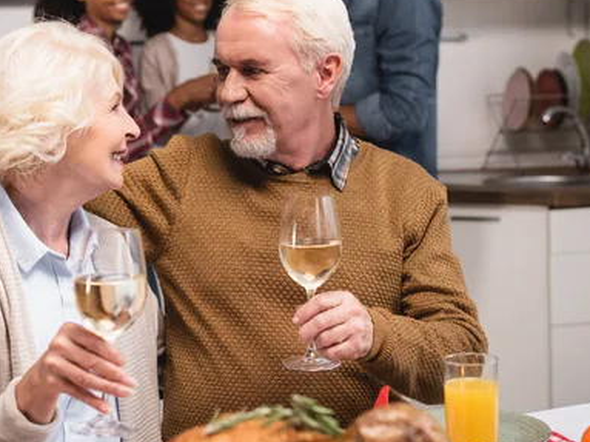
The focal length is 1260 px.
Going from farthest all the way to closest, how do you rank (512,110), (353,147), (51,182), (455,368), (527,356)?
(512,110), (527,356), (353,147), (51,182), (455,368)

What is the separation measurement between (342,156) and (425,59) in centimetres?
115

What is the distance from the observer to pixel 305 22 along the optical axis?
2094 millimetres

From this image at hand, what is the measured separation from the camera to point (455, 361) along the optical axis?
1516 millimetres

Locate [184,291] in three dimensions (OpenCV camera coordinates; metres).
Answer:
(-0.18, 0.12, 2.09)

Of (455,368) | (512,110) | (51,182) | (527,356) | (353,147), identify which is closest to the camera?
(455,368)

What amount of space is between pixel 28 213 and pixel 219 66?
0.47m

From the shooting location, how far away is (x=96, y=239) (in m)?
1.41

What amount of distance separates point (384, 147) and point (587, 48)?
1495 millimetres

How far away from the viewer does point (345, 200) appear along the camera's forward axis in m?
2.11

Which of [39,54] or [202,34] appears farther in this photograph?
[202,34]

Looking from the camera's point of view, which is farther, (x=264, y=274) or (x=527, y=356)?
(x=527, y=356)

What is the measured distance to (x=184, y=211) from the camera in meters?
2.11

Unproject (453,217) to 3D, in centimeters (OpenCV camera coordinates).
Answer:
(48, -1, 383)

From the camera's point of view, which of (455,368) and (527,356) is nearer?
(455,368)

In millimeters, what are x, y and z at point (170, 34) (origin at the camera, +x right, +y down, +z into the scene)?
(-392, -586, 3945)

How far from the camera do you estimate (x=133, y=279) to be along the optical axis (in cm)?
138

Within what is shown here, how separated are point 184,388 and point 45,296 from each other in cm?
36

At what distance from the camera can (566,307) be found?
12.4 ft

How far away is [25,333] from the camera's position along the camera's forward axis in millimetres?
1705

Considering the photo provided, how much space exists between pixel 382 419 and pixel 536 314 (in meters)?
2.79

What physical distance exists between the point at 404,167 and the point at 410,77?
3.57 ft

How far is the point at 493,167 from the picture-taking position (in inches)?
180
